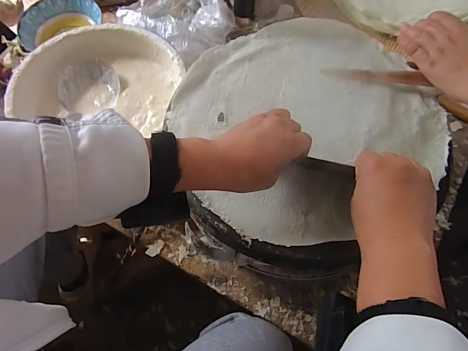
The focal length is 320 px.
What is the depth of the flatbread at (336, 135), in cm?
43.5
